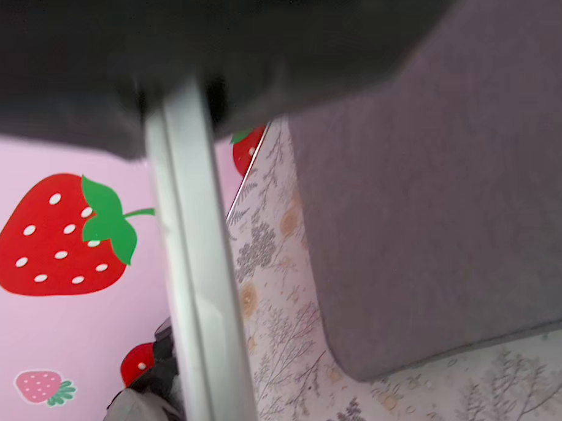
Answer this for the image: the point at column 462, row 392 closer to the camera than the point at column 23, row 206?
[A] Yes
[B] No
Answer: A
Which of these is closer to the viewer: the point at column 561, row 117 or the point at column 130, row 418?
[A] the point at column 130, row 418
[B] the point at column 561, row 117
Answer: B
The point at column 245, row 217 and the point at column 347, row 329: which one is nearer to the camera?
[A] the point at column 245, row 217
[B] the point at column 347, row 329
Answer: B
